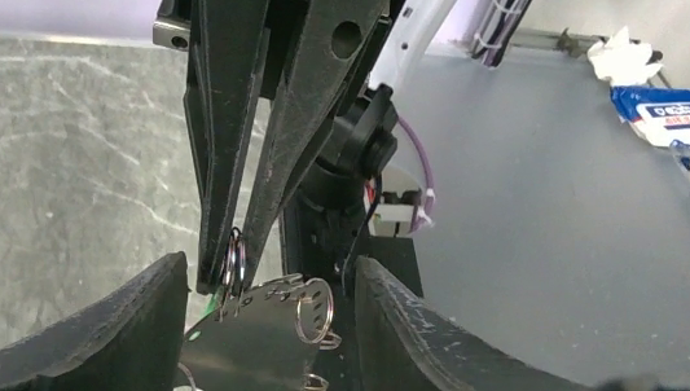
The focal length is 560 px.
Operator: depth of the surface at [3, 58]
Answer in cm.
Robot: 59 cm.
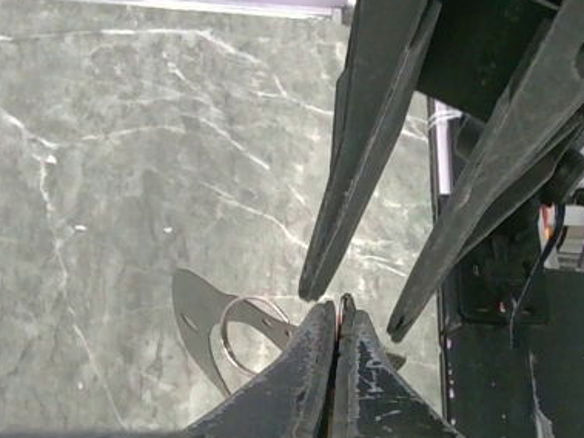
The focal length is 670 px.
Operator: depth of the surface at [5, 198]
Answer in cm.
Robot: 56 cm.
